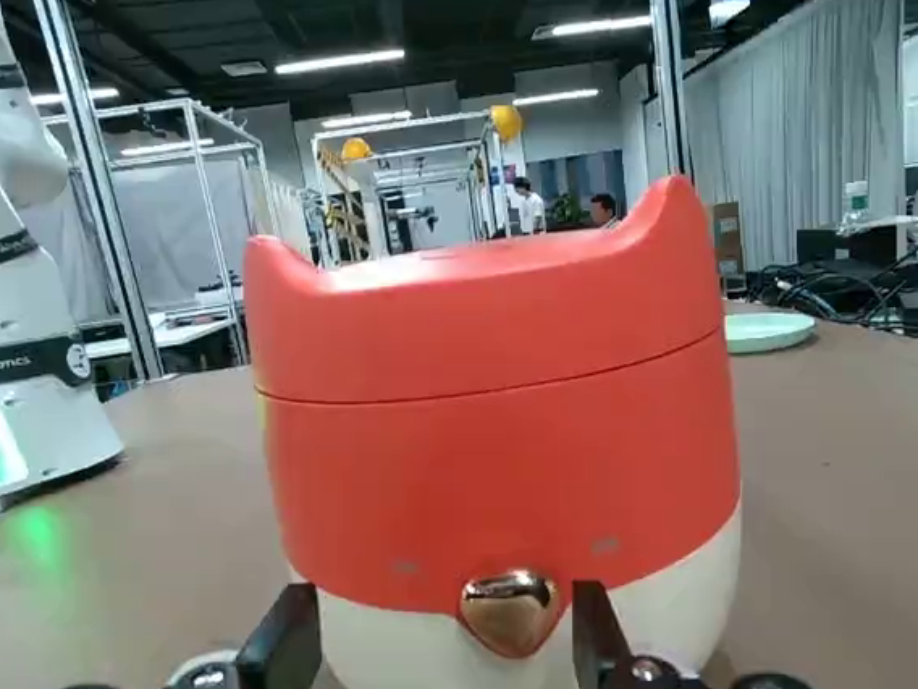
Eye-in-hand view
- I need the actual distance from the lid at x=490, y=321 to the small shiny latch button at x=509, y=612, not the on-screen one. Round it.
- 8 centimeters.
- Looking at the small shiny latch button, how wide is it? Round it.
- 3 centimeters.
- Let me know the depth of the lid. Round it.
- 16 centimeters.
